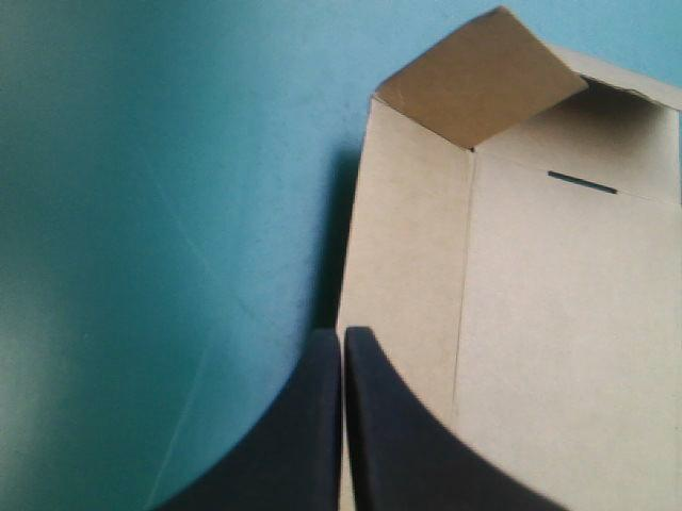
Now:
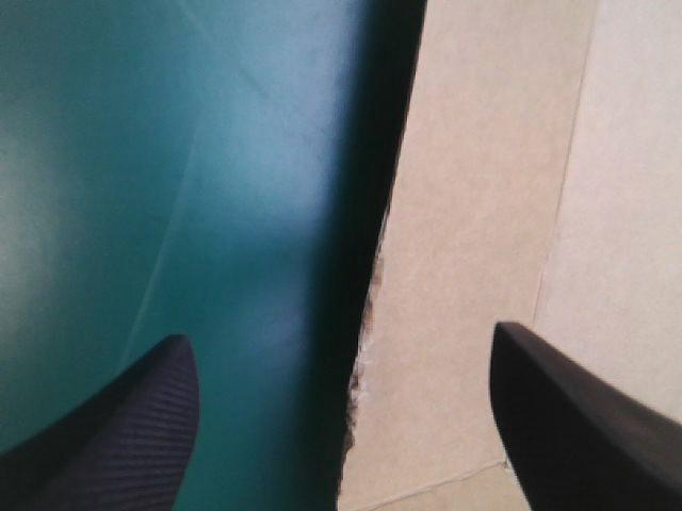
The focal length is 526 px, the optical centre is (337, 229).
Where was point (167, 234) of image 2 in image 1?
[182, 407]
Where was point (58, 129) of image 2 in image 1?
[124, 340]
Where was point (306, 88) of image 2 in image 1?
[278, 310]
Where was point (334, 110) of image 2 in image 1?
[295, 323]
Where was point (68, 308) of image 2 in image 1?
[113, 459]
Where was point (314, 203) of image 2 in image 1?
[281, 385]
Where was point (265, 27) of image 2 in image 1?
[254, 275]
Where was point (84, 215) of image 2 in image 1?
[132, 394]
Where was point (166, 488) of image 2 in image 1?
on the gripper
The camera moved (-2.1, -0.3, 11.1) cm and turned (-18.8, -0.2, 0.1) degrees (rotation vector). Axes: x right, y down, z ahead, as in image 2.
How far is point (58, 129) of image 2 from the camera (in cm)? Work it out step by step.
Match in image 1: (124, 340)
Lens distortion: small
With the camera's turn undone = (124, 340) rotated by (18.8, 0.2, -0.1) degrees = (129, 166)
Parallax in x = 129 − 58 = 71 px
Pixels from centre = 129 − 337 = -208 px
Depth = (focal length × move right − pixels from centre × move ahead) ÷ parallax = (526 × (-2.1) − (-208) × 11.1) ÷ 71 = (-1104.6 − (-2308.8)) ÷ 71 = 1204.2 ÷ 71 = 17.0 cm
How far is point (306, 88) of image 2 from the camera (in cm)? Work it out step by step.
Match in image 1: (278, 310)
Lens distortion: small
With the camera's turn undone = (278, 310) rotated by (18.8, 0.2, -0.1) degrees = (280, 136)
Parallax in y = 136 − 88 = 48 px
Pixels from centre = 136 − 229 = -93 px
Depth = (focal length × move down − pixels from centre × move ahead) ÷ parallax = (526 × (-0.3) − (-93) × 11.1) ÷ 48 = (-157.8 − (-1032.3)) ÷ 48 = 874.5 ÷ 48 = 18.2 cm
